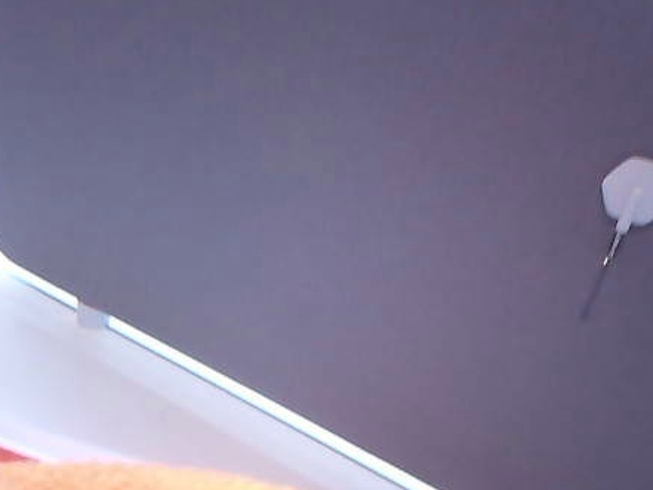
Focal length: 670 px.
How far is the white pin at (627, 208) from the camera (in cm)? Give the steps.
Actual size ≈ 2.8 cm
Edges: (603, 181), (644, 226)
Apparent size = sqrt((644 - 603)^2 + (226 - 181)^2) = 61 px
Distance from the camera = focal length * actual size / apparent size = 670 * 2.8 / 61 = 30.8 cm
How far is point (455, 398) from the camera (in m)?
0.399
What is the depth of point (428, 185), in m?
0.351
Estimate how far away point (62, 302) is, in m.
0.525
